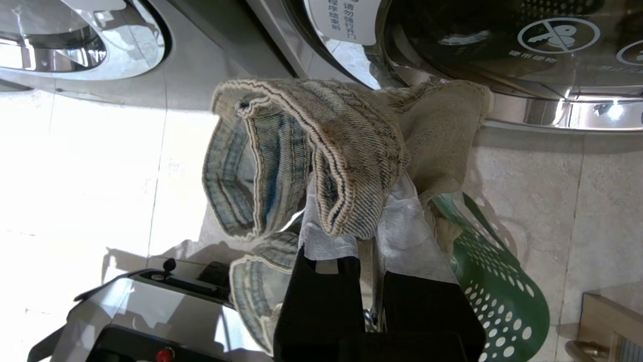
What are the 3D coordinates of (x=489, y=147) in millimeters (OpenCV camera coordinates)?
(377, -76, 781)

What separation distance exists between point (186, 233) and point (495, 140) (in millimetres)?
770

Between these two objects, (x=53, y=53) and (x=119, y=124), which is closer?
(x=53, y=53)

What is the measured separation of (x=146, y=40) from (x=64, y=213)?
763 millimetres

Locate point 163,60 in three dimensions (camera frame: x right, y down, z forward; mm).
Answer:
(-223, -171, 499)

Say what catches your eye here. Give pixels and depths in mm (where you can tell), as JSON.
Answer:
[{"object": "basket", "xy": [500, 302], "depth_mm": 593}, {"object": "denim", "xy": [326, 149]}]

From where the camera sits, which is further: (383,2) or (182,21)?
(182,21)

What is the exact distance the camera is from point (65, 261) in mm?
951

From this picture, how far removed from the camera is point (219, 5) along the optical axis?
38.1cm

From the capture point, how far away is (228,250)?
34.82 inches

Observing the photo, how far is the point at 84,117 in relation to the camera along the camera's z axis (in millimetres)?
947

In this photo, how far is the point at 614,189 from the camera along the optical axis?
0.755 meters

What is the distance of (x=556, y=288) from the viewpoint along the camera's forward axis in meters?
0.774

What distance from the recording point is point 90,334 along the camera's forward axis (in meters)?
0.673

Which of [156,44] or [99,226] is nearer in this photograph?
[156,44]

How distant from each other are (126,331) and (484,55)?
2.375 feet

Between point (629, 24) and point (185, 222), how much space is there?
2.933ft

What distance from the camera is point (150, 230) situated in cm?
91.6
